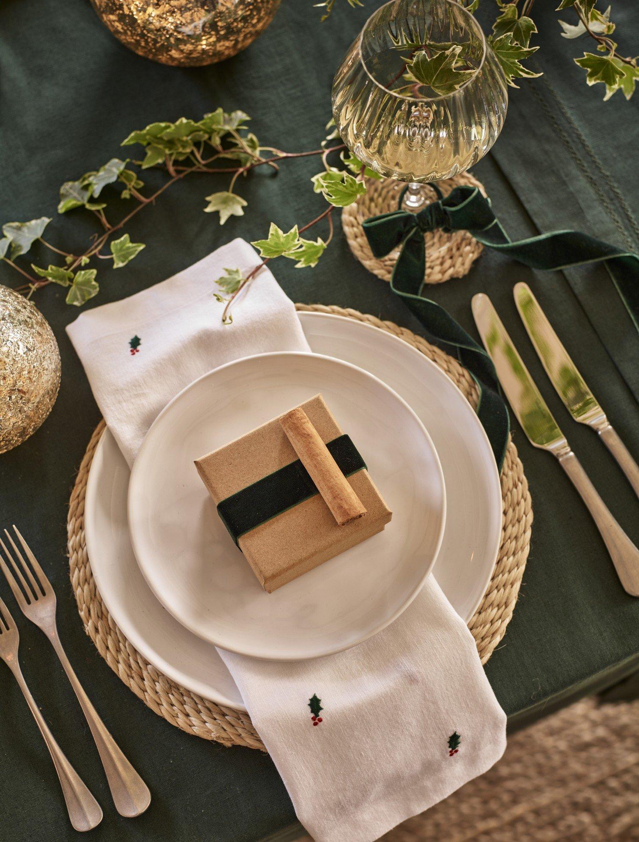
What's the depth to the kraft paper gift box near x=299, y=520? Round it. Answer in a sentence.
The camera is 22 inches from the kraft paper gift box near x=299, y=520.
Which of the cinnamon stick and the spot at x=539, y=100 is the camera farther from? Answer in a sentence.
The more distant is the spot at x=539, y=100.
What depth does the camera see the green velvet ribbon on box near x=282, y=489 at? Round it. Answer in a sentence.
It's about 22 inches away.
Find the depth of the spot at x=305, y=639. Round it. Tell me briefly.
About 22 inches from the camera.
How far does the round woven placemat near x=239, y=721 lie from the point of view of this shot? Round it. Tell me briefly.
23 inches from the camera.
From the camera, how far is the spot at x=119, y=561? Round it. Answer in a sentence.
The camera is 23 inches from the spot at x=119, y=561.
Estimate the distance that separates the round woven placemat near x=239, y=721 and the cinnamon stick near x=322, y=467. Round it. Tell me briefly.
Just about 7 inches.
In the actual world, the kraft paper gift box near x=299, y=520 is how far from the green velvet ribbon on box near x=282, y=489? Round it. Tell me briefly.
Looks like 1 inch.
